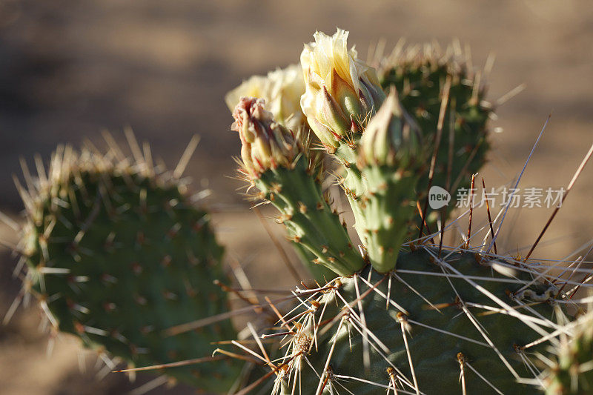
Camera-to-spot at pixel (387, 203) range (centimeters)? A rough figure will do. Number only.
25
Camera-to-wilted flower at (336, 87) range (centimeters)? A rough figure will do. Number only.
27
Camera-to-spot at pixel (411, 302) range (centimeters)? A rough figure will do. Number only.
28
Camera-to-spot at pixel (325, 87) range (centimeters)? A rough figure will do. Number only.
27
